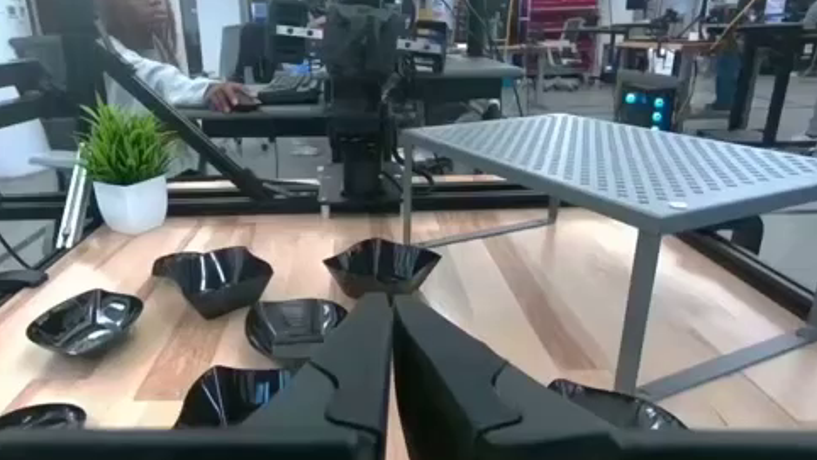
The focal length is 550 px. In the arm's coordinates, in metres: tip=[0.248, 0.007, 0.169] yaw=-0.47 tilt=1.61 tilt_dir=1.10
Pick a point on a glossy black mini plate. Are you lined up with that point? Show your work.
Glossy black mini plate: at (83, 326)
Spot straight below the gripper: below the image
Error right in the image ≈ -0.234 m
Error up in the image ≈ 0.312 m
Image right, in the arm's axes = (cos(yaw), sin(yaw)) = (cos(-0.47), sin(-0.47)) = (0.892, -0.453)
Image up, in the arm's axes = (-sin(yaw), cos(yaw)) = (0.453, 0.892)
Move = error right × image right + error up × image up = -0.234 × (0.892, -0.453) + 0.312 × (0.453, 0.892) = (-0.067, 0.384) m
Goal = tip + move = (0.248, 0.007) + (-0.067, 0.384) = (0.181, 0.391) m
Distance to move = √((-0.067)² + 0.384²) = 0.390 m
Lined up (within 0.02 m)? 0.390 ≥ 0.02, so no
